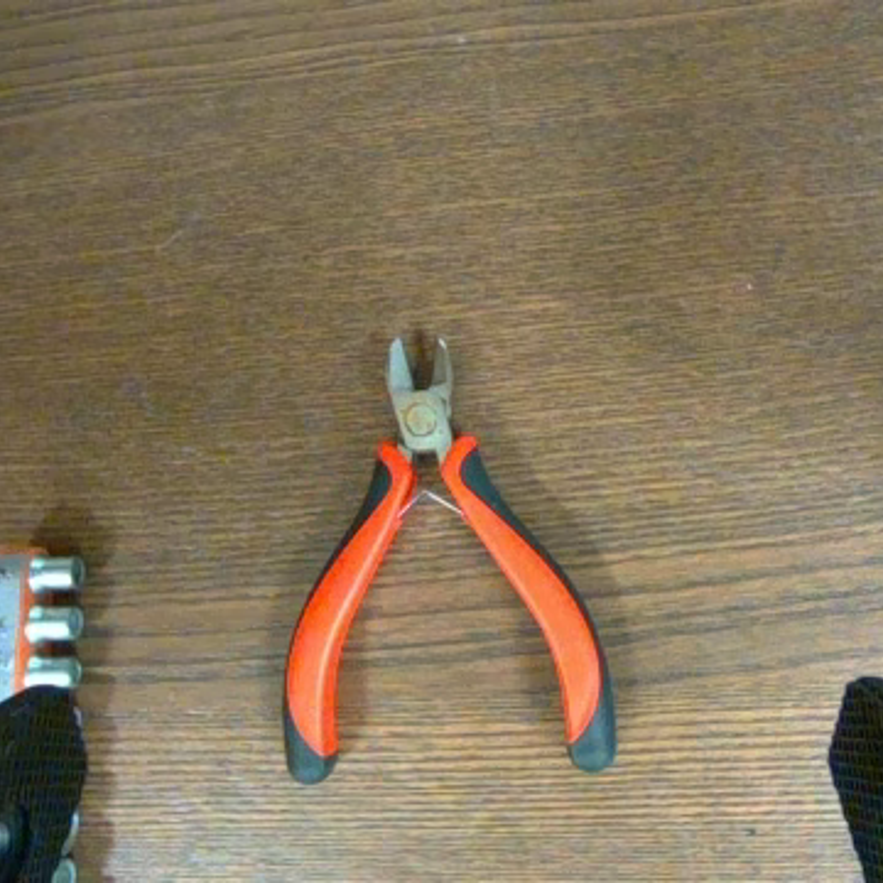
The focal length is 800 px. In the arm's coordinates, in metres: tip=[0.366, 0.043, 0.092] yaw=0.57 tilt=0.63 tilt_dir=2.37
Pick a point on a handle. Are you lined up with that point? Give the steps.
Handle: pixel (545, 589)
Spot straight below the gripper: (524, 649)
Offset right in the image ≈ 0.006 m
Offset up in the image ≈ 0.014 m
Image right, in the arm's axes = (cos(yaw), sin(yaw)) = (cos(0.57), sin(0.57)) = (0.842, 0.540)
Image up, in the arm's axes = (-sin(yaw), cos(yaw)) = (-0.540, 0.842)
Move = offset right × image right + offset up × image up = 0.006 × (0.842, 0.540) + 0.014 × (-0.540, 0.842) = (-0.003, 0.015) m
Goal = tip + move = (0.366, 0.043) + (-0.003, 0.015) = (0.363, 0.058) m
Length of the move = √((-0.003)² + 0.015²) = 0.015 m
Lined up (within 0.02 m)? 0.015 < 0.02, so yes
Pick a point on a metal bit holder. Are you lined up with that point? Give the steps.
Metal bit holder: pixel (28, 592)
Spot straight below the gripper: (524, 649)
Offset right in the image ≈ -0.122 m
Offset up in the image ≈ 0.012 m
Image right, in the arm's axes = (cos(yaw), sin(yaw)) = (cos(0.57), sin(0.57)) = (0.842, 0.540)
Image up, in the arm's axes = (-sin(yaw), cos(yaw)) = (-0.540, 0.842)
Move = offset right × image right + offset up × image up = -0.122 × (0.842, 0.540) + 0.012 × (-0.540, 0.842) = (-0.109, -0.056) m
Goal = tip + move = (0.366, 0.043) + (-0.109, -0.056) = (0.257, -0.013) m
Length of the move = √((-0.109)² + (-0.056)²) = 0.123 m
Lined up (within 0.02 m)? 0.123 ≥ 0.02, so no
